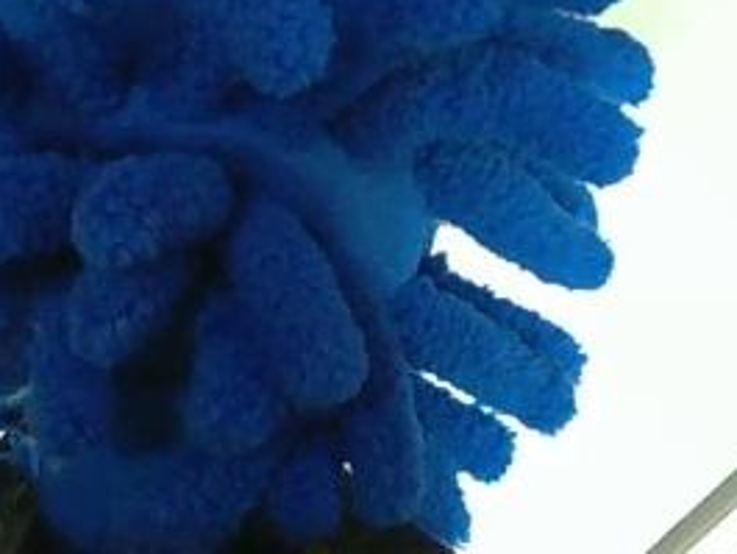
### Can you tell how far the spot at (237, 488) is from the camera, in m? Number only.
0.097

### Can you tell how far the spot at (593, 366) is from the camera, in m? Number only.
0.222

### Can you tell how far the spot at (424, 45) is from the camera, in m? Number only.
0.095

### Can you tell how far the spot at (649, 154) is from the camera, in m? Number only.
0.209

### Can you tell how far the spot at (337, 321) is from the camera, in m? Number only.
0.092

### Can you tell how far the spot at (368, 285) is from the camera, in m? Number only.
0.102

